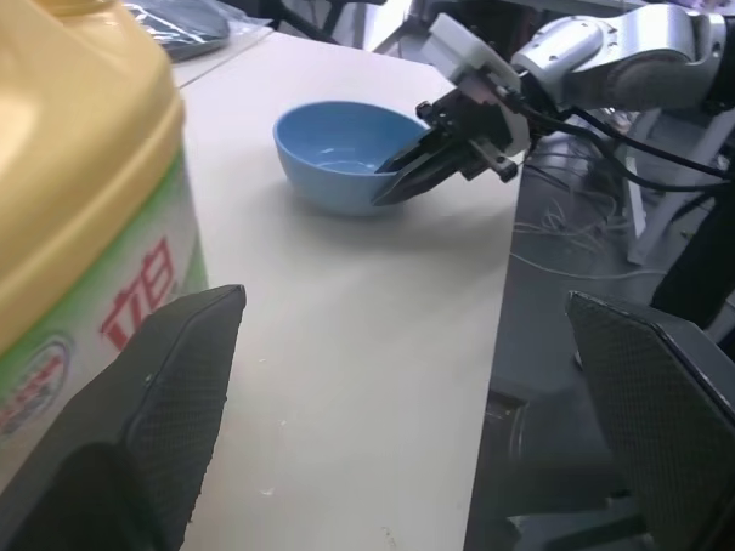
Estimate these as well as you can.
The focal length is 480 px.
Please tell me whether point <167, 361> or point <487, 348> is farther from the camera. Point <487, 348> is the more distant one.
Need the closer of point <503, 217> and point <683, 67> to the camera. Point <683, 67> is closer.
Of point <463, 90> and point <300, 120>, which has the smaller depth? Point <463, 90>, it seems.
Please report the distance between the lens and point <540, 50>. Roughly 31.9 cm from the viewpoint.
